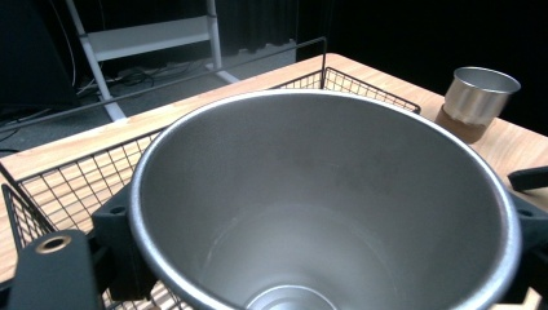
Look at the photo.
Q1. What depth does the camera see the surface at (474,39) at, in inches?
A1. Estimated at 33.6 in.

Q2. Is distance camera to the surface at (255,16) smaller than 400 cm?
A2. Yes.

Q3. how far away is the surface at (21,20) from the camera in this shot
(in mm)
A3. Looks like 1113 mm.

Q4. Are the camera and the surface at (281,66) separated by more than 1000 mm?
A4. Yes.

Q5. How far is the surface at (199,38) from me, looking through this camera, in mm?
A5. Its depth is about 1810 mm.

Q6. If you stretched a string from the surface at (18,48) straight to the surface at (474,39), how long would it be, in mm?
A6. It comes to 1737 mm.

